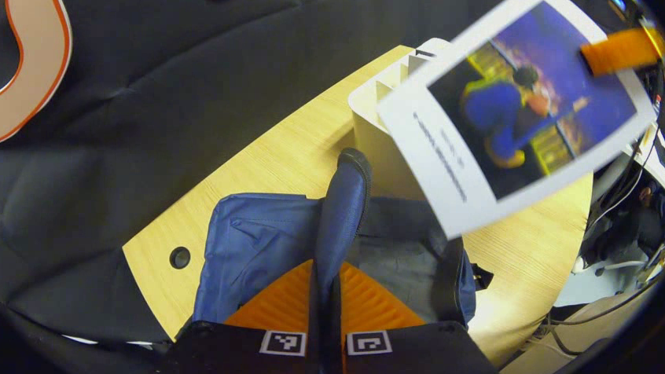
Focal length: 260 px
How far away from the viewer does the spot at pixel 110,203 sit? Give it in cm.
33.2 centimeters

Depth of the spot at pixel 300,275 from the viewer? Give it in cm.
12.8 centimeters

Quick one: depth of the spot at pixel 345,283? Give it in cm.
12.2 centimeters

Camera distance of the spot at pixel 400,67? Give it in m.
0.420 meters

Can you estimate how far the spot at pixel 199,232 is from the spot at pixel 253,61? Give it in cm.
39.6 centimeters

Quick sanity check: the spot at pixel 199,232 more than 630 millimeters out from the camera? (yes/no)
no

